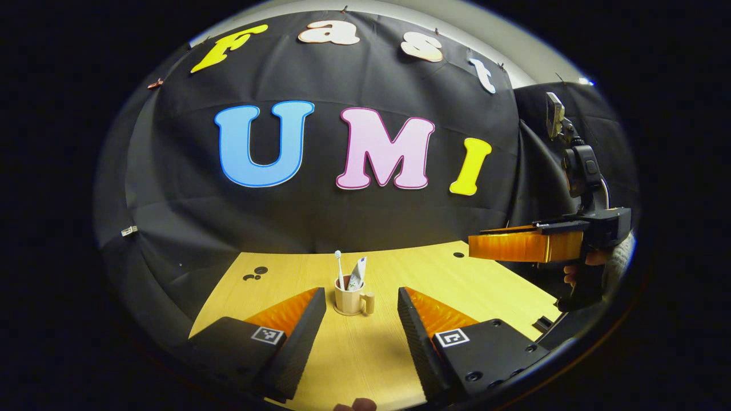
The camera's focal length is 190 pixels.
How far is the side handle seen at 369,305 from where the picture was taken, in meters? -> It's roughly 0.386 meters from the lens.
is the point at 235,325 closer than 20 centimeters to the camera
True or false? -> True.
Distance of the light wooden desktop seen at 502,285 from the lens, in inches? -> It's 17.7 inches away.
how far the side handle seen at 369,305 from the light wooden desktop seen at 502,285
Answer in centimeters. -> Looks like 47.0 centimeters.
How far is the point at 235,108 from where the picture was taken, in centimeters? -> Roughly 38.9 centimeters.
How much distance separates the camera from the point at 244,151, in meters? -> Approximately 0.456 meters.
